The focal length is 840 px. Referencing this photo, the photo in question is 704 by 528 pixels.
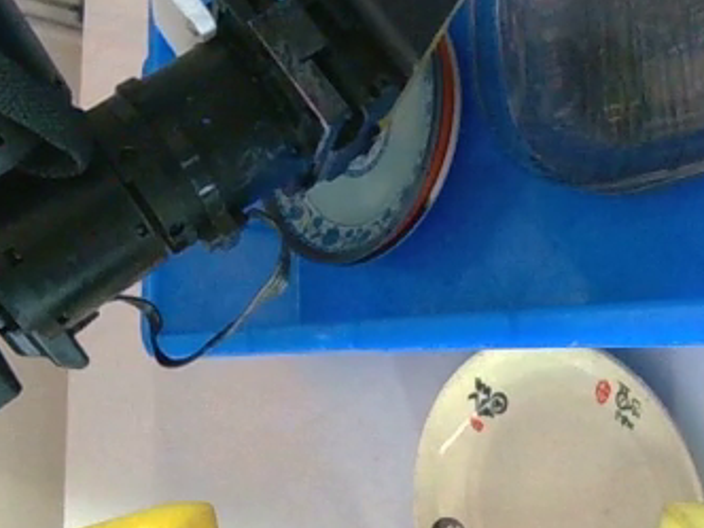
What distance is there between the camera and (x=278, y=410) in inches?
20.39

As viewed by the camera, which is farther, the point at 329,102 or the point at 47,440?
the point at 47,440

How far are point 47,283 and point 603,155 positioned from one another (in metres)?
0.200

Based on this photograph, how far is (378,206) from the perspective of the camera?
415 mm

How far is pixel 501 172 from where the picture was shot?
382 mm

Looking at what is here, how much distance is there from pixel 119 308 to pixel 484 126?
0.417 metres

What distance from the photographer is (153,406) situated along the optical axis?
0.650 m

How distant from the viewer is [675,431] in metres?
0.295

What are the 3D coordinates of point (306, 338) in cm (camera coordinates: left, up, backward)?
(1.7, -2.9, -33.5)

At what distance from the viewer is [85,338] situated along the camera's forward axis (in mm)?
756

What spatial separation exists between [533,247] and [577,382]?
0.207 ft

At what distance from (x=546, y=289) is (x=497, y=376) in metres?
0.046

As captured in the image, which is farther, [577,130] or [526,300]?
[526,300]

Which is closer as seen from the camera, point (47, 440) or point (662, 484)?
point (662, 484)

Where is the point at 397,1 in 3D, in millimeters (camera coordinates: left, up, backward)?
(-15, 83, -262)

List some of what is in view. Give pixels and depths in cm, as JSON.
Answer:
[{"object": "round beige plate", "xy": [554, 469], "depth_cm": 35.2}]

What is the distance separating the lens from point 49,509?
82.1cm

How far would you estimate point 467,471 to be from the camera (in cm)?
38.8
